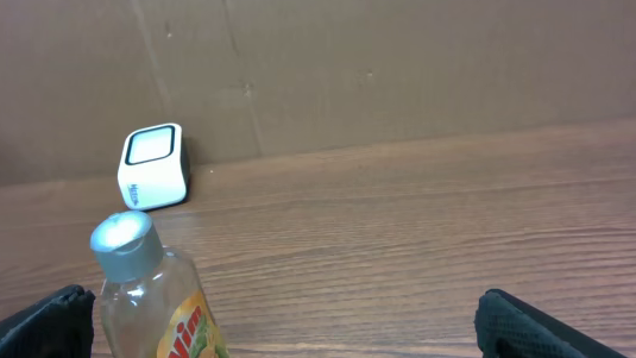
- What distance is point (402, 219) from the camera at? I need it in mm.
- 440 millimeters
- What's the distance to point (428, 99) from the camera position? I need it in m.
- 0.586 meters
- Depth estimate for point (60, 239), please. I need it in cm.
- 51.0 centimeters
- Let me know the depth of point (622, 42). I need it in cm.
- 52.7 centimeters
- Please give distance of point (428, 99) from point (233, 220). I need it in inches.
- 13.3 inches
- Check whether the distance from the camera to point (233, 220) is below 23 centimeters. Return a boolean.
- false
